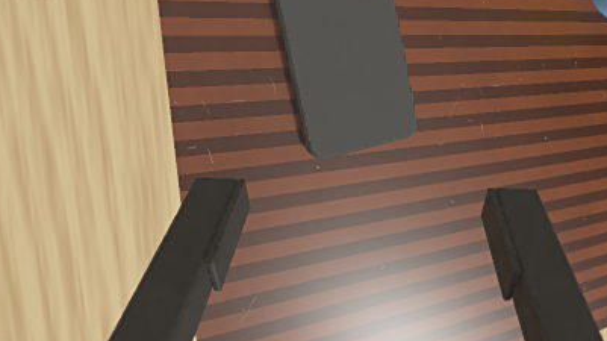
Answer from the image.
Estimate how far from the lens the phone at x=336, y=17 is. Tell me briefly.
Roughly 22.9 centimetres.
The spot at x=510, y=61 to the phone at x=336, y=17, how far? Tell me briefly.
Around 13.2 centimetres, point to point.
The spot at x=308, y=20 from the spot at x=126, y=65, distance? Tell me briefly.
It comes to 9.3 centimetres.
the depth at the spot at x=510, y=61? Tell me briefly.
Estimated at 26.8 centimetres.
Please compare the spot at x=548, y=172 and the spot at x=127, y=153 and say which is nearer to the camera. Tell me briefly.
Looks like the spot at x=127, y=153.
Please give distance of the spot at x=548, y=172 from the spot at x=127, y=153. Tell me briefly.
It's about 27.3 centimetres.
